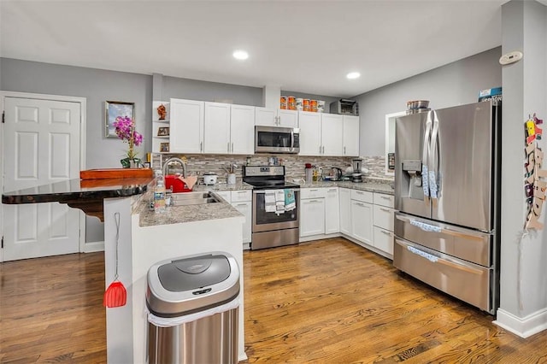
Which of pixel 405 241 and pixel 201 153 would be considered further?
pixel 201 153

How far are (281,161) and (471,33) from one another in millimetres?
2868

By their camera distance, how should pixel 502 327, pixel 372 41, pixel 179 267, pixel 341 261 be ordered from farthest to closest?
pixel 341 261, pixel 372 41, pixel 502 327, pixel 179 267

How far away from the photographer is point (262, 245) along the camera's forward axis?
3.75 m

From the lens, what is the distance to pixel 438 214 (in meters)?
2.43

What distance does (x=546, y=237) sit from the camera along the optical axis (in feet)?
6.77

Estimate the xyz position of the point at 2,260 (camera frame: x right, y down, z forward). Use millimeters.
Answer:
(-3351, 966, 3240)

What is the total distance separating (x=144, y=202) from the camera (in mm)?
1868

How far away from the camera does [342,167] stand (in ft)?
16.5

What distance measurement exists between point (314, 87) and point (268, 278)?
10.1ft

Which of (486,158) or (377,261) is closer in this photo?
(486,158)

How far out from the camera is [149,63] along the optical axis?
10.8 feet

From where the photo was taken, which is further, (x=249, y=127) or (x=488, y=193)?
(x=249, y=127)

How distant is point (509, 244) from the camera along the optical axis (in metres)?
2.00

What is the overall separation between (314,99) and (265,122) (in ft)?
4.18

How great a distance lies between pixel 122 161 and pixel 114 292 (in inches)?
56.9

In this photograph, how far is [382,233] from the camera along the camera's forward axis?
11.1 feet

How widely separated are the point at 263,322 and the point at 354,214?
2.34 meters

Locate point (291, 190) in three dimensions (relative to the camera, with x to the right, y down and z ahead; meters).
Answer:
(0.27, 0.13, 3.86)

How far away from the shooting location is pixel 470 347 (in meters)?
1.77

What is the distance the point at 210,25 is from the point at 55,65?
8.06 ft

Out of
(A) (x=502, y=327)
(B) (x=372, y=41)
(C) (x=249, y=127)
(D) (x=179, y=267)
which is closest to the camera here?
(D) (x=179, y=267)

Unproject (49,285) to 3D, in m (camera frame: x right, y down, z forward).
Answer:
(-2.24, 1.04, 2.62)
